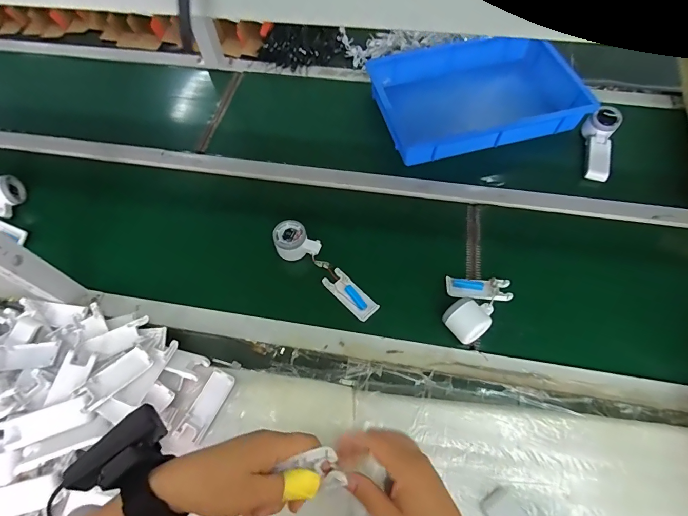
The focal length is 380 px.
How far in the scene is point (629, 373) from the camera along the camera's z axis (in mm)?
549

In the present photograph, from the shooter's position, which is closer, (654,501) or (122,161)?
(654,501)

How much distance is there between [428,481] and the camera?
13.22 inches

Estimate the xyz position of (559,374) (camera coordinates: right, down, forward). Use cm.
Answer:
(32.2, 17.4, 56.1)

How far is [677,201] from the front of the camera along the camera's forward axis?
0.722 meters

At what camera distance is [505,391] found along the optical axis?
22.00 inches

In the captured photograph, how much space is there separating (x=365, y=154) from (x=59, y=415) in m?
0.715

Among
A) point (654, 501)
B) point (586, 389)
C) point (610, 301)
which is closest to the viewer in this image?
point (654, 501)

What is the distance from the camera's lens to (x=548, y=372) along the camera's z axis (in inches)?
22.32

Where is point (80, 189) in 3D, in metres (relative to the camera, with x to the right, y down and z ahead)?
(-0.551, -0.144, 0.787)

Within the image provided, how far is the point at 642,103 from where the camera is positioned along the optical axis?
877 millimetres

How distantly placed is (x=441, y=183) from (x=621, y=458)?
21.05 inches

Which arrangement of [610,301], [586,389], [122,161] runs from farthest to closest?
[122,161], [610,301], [586,389]

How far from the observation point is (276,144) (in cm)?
88.2

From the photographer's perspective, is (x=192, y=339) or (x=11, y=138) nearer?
(x=192, y=339)

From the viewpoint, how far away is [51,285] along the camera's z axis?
23.24 inches

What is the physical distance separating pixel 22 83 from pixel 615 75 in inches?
62.87

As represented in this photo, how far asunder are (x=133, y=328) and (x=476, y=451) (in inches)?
21.19

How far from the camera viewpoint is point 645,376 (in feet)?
1.785

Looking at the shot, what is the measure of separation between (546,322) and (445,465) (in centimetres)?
30.0

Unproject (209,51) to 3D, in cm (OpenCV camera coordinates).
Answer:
(-34.2, -52.5, 95.4)

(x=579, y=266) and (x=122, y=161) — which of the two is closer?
(x=579, y=266)

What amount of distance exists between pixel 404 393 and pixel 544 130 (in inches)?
24.57
